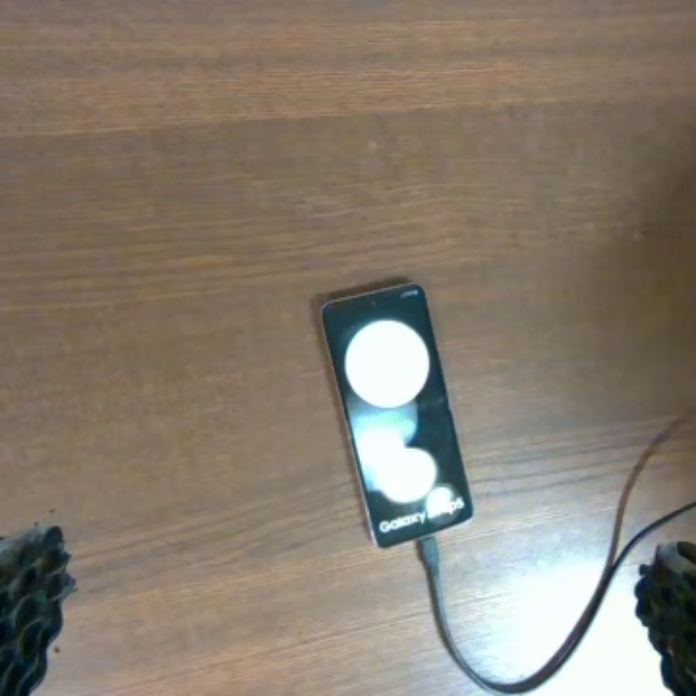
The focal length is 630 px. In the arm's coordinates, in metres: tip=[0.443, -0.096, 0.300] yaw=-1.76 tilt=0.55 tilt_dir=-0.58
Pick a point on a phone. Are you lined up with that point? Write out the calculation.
Phone: pixel (377, 321)
Where the gripper would land: (252, 425)
Error right in the picture ≈ 0.079 m
Error up in the picture ≈ 0.067 m
Picture right, in the arm's axes = (cos(yaw), sin(yaw)) = (cos(-1.76), sin(-1.76)) = (-0.188, -0.982)
Picture up, in the arm's axes = (-sin(yaw), cos(yaw)) = (0.982, -0.188)
Move = error right × picture right + error up × picture up = 0.079 × (-0.188, -0.982) + 0.067 × (0.982, -0.188) = (0.051, -0.090) m
Target = tip + move = (0.443, -0.096) + (0.051, -0.090) = (0.494, -0.186) m
Distance to move = √(0.051² + (-0.090)²) = 0.103 m
Lined up (within 0.02 m)? 0.103 ≥ 0.02, so no
